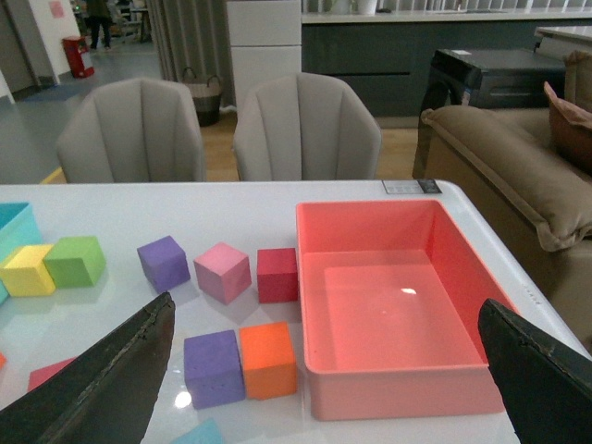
Input: Find the distance between the surface at x=573, y=410 and the surface at x=286, y=80. [millimetres]
Output: About 1143 mm.
Input: Find the distance between the surface at x=316, y=243 and the surface at x=109, y=156. [millimetres]
Output: About 910 mm.
Input: the surface at x=286, y=80 or the surface at x=502, y=271 nearer to camera
Output: The surface at x=502, y=271.
Input: At what distance from the camera does the surface at x=316, y=243 appear? [millimetres]
Output: About 666 mm.
